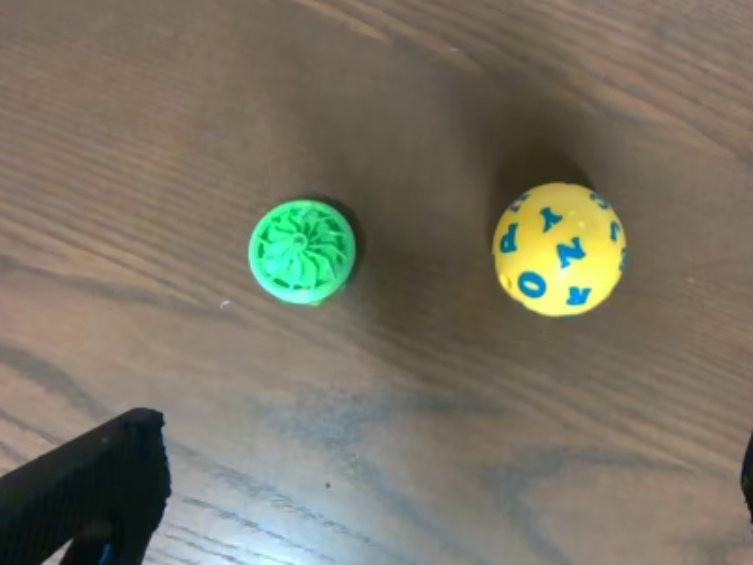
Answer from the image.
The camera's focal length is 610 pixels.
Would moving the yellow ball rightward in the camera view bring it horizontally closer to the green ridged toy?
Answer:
no
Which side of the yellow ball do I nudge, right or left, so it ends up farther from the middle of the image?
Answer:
left
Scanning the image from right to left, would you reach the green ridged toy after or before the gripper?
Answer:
after
